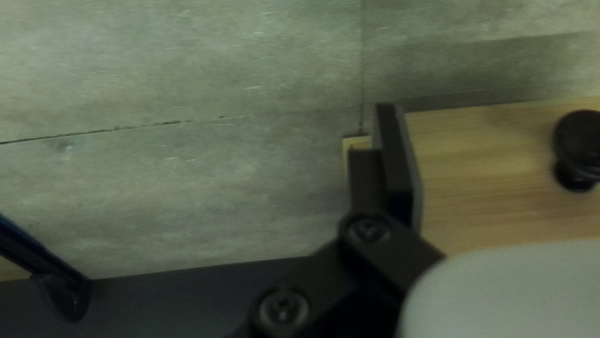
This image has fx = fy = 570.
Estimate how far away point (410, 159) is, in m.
0.12
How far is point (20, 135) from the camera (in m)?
0.38
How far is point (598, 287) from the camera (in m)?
0.07
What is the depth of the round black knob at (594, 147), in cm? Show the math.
Real span ≈ 2.8 cm
Endpoints: (593, 111), (596, 182)
Apparent span = √((596 − 593)² + (182 − 111)²) = 71 px
Distance = focal length × real span / apparent span = 570 × 2.8 / 71 = 22.5 cm
